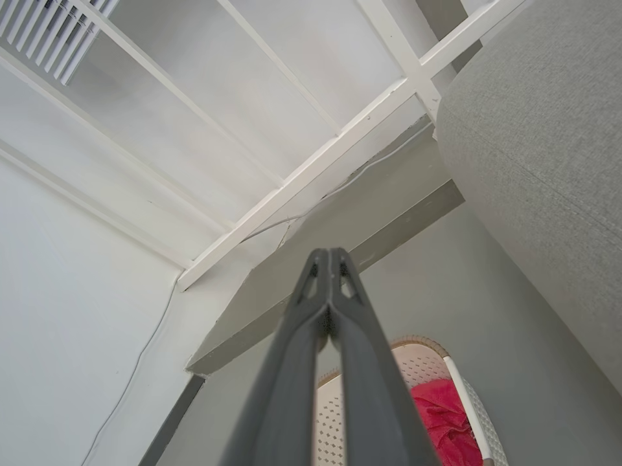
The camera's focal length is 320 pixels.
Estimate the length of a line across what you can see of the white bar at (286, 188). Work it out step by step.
Physical size ≈ 80.7 cm
Opposite edges: (177, 282), (409, 84)
Size in the image = √((409 - 177)² + (282 - 84)²) = 305 px
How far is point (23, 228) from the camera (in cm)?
73.2
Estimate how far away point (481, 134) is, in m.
0.306
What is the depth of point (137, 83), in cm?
84.5
